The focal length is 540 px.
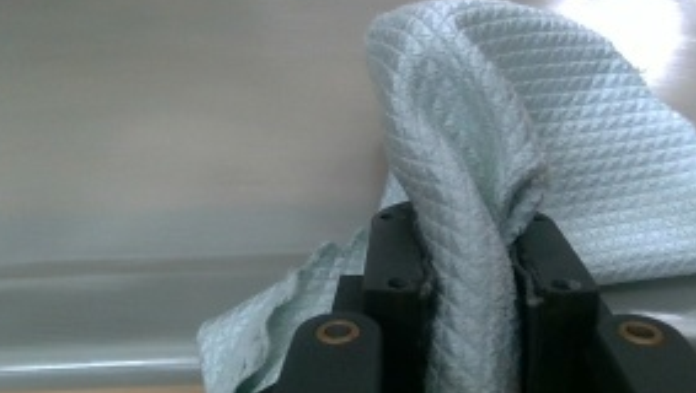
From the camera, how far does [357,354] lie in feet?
0.217

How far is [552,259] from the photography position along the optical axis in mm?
79

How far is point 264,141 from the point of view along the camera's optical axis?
15.1 cm

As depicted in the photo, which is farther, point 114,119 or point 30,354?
point 114,119

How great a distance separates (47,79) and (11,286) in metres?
0.068

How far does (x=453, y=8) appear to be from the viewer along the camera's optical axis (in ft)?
0.354

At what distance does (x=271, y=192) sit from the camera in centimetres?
14.1

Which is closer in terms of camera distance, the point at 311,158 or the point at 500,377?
the point at 500,377

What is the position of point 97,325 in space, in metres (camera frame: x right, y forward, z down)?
(-0.055, 0.124, 0.029)

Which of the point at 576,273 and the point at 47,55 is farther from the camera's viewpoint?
the point at 47,55

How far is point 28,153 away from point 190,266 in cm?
6.1

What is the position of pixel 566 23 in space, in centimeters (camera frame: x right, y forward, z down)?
(4.8, 11.3, -3.8)

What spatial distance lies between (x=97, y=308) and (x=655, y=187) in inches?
4.95

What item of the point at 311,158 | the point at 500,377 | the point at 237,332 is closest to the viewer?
the point at 500,377

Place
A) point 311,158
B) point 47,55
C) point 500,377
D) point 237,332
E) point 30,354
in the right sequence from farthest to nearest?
point 47,55 → point 311,158 → point 30,354 → point 237,332 → point 500,377

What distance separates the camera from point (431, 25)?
10.4 cm

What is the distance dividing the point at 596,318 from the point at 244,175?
0.099 m

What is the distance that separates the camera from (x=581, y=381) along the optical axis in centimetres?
7.0

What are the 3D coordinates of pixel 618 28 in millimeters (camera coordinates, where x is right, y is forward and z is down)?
(89, 168, -55)

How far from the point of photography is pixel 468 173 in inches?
3.69

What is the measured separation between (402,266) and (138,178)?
0.301 ft

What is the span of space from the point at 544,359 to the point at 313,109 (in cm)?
10.4

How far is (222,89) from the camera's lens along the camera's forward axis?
0.536ft
